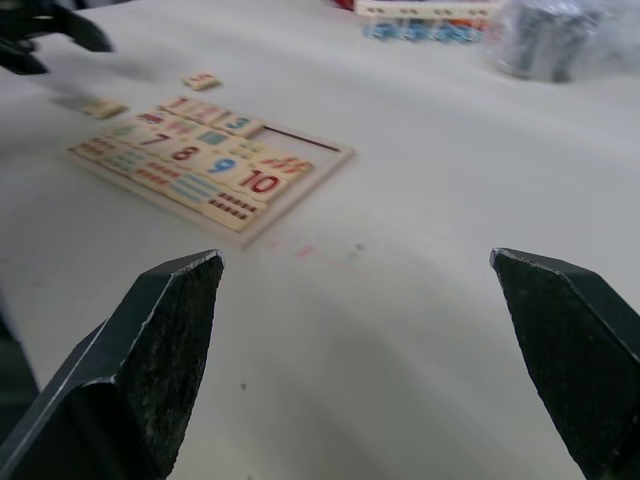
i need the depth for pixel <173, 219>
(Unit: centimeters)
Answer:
24.0cm
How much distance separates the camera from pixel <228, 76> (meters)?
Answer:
0.419m
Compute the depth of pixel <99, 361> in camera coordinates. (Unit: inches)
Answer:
2.2in
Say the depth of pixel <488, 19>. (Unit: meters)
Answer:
0.467m
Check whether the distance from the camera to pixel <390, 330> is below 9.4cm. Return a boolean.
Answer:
false
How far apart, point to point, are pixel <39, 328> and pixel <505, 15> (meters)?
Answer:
0.453m
